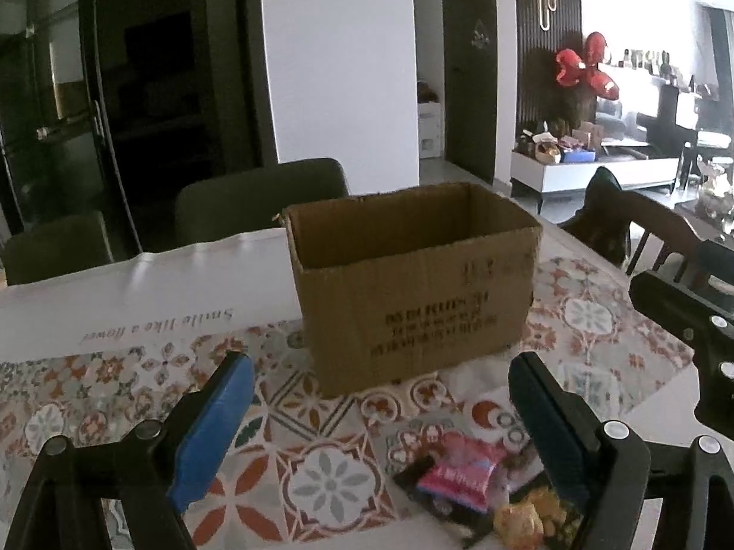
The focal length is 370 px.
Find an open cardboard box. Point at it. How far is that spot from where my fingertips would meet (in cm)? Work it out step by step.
Where the fingertips would meet: pixel (380, 353), depth ≈ 13.1 cm
Open cardboard box: pixel (416, 282), depth ≈ 30.4 cm
Ahead = object depth − fingertip depth = 30.4 − 13.1 = 17.3 cm
Right of the fingertips ≈ 2.9 cm
Down from the fingertips ≈ -1.4 cm
Distance = √(ahead² + right² + down²) = √(17.3² + 2.9² + (-1.4)²) = 17.6 cm
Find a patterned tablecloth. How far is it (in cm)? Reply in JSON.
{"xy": [325, 472], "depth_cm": 27.8}
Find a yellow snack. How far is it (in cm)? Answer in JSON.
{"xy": [519, 525], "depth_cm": 20.5}
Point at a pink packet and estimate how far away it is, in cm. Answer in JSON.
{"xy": [459, 472], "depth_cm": 24.6}
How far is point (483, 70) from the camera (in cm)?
271.5
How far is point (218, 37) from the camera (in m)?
1.20
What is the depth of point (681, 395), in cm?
29.1
